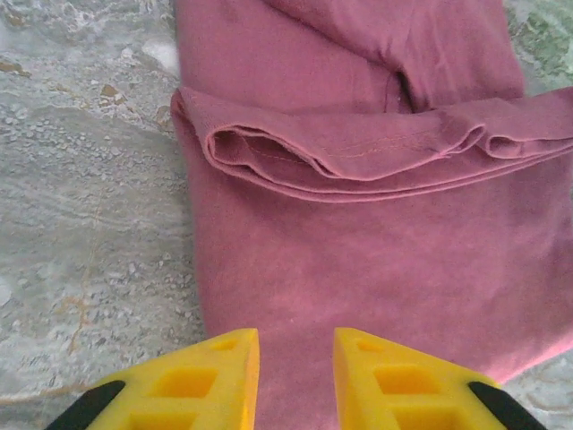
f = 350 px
The camera sees the surface at (199, 372) at a depth of 7.0 cm.
Measured from the camera, the surface at (24, 161) is 12.8 cm away.
The distance from the camera to the surface at (285, 61) comes out to 17.5 cm.
